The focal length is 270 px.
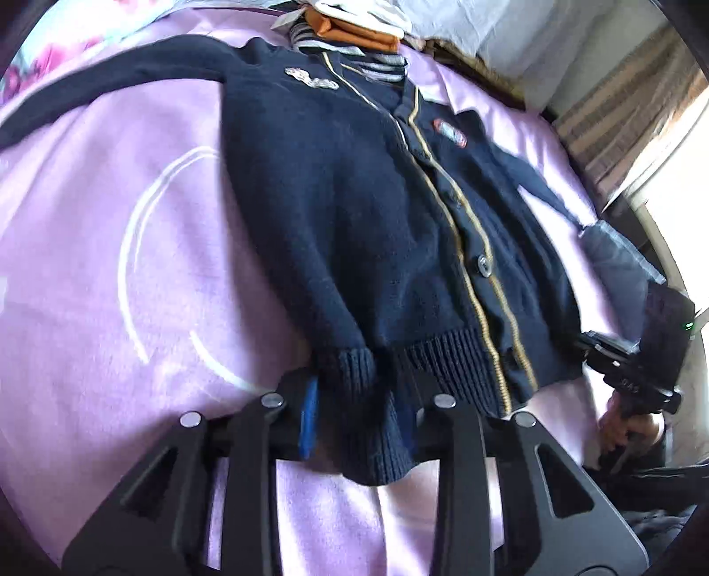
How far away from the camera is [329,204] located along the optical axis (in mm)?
142

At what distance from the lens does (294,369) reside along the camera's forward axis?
0.317 feet

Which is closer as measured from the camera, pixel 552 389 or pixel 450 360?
pixel 450 360

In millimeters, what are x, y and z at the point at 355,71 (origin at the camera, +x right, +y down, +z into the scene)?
(1, -298, 299)

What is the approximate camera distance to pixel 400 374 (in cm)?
9.6

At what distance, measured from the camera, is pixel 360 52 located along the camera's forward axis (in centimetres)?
32.2

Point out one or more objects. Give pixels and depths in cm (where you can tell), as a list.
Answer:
- navy cardigan (377, 231): 14.2 cm
- purple blanket (111, 275)

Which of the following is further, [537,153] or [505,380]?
[537,153]

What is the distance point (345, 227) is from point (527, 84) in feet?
3.531

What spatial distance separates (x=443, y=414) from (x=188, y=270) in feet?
0.341

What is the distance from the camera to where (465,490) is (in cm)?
4.3

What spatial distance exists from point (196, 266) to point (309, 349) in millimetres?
57

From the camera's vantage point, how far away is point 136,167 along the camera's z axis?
98mm

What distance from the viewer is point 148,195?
3.78 inches

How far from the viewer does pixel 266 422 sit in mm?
67

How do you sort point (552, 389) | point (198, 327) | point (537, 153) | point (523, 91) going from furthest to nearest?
1. point (523, 91)
2. point (537, 153)
3. point (552, 389)
4. point (198, 327)

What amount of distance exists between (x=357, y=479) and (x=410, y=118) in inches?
12.74

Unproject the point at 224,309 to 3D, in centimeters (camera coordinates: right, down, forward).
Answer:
(-4.9, 1.0, 9.6)
